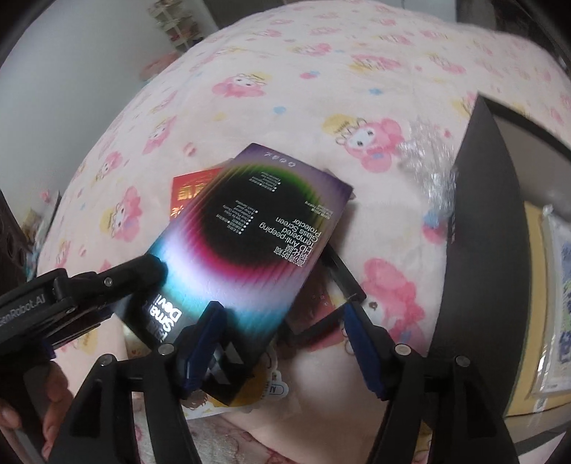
- Can you see the screen protector box? Yes or no?
- Yes.
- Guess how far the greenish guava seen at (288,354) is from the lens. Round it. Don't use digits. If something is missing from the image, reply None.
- None
- Distance of the spot at (423,191) from the lens? Roughly is fine. Don't use digits.
- One hundred eighty-two millimetres.
